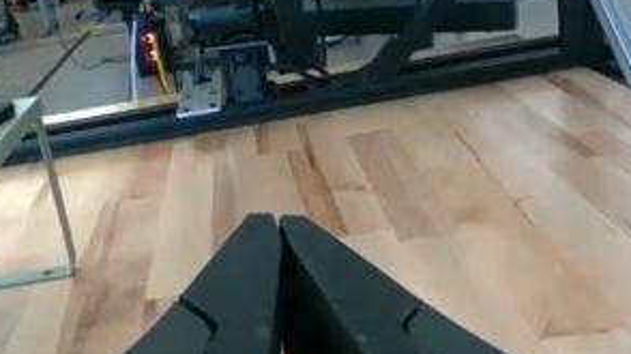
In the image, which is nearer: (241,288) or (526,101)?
(241,288)

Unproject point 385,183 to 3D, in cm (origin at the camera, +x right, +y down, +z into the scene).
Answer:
(5.6, 0.5, 60.2)

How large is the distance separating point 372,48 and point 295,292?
0.738m

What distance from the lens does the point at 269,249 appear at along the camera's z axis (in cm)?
9.1

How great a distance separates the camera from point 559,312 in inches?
17.33

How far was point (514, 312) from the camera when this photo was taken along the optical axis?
1.456 feet

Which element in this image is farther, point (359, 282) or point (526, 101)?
point (526, 101)

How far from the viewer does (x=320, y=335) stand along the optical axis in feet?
0.265

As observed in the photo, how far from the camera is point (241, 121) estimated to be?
760 mm

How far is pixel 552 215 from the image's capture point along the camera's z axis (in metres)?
0.532

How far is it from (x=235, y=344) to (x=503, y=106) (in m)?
0.678

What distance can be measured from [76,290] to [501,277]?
0.985ft

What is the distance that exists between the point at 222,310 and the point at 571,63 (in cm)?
78.4

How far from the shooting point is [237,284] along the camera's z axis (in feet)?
0.264

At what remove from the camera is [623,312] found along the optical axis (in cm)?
43.5

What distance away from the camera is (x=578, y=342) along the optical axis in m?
0.417

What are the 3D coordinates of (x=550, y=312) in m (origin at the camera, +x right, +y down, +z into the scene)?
(0.136, 0.079, 0.441)

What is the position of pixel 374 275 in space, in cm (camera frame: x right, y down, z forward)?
(0.7, 1.2, 8.5)

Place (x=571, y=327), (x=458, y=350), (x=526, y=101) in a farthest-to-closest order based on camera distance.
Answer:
(x=526, y=101) → (x=571, y=327) → (x=458, y=350)

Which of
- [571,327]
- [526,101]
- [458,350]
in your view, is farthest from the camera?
[526,101]

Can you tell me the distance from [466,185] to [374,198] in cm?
7.4

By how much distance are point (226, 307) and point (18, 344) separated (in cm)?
44.4
